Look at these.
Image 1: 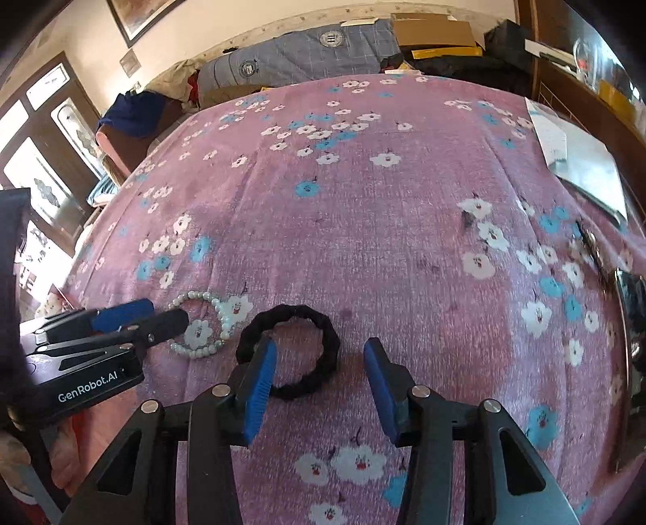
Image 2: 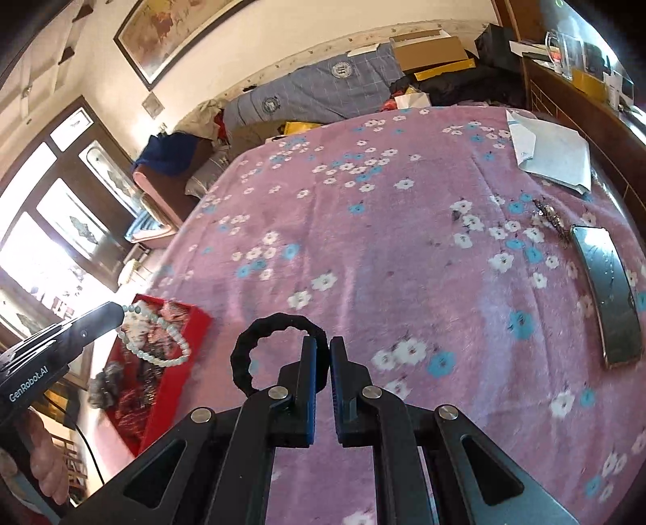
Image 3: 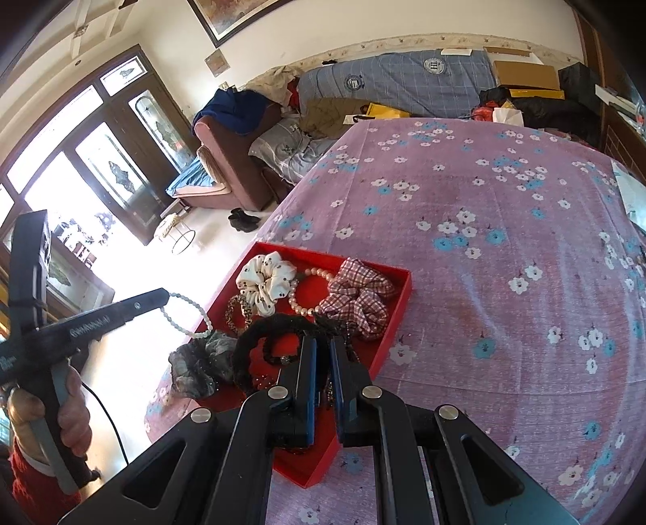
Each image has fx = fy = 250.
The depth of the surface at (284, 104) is 162.7 centimeters.
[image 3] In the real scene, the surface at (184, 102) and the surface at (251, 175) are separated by 230.0 centimeters, point to point.
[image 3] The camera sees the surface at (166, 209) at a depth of 267.1 centimeters.
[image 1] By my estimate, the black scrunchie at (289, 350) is 13.6 centimeters from the camera.
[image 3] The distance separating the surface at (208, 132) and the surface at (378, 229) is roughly 160.2 centimeters.
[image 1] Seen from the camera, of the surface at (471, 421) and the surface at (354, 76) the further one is the surface at (354, 76).
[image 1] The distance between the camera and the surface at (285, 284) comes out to 15.9 centimeters.
